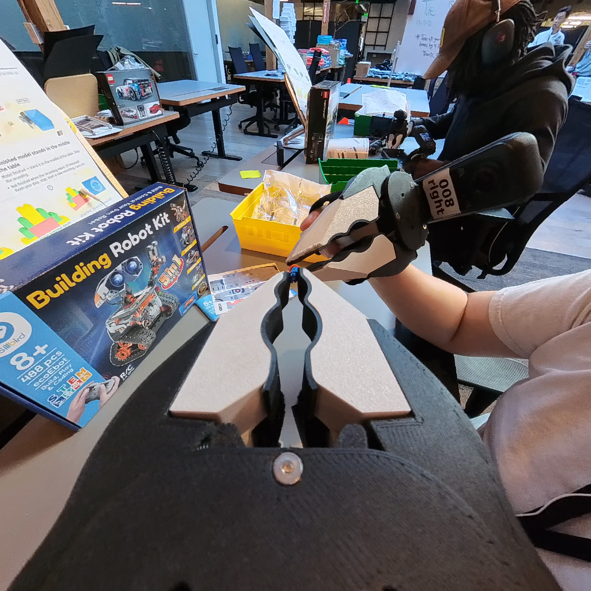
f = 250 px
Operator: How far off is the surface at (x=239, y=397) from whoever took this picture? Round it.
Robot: about 7cm
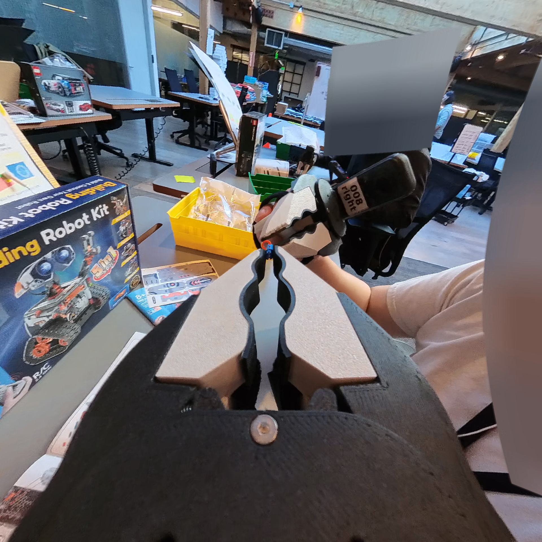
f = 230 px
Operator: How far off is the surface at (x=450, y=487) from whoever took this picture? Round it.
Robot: about 4cm
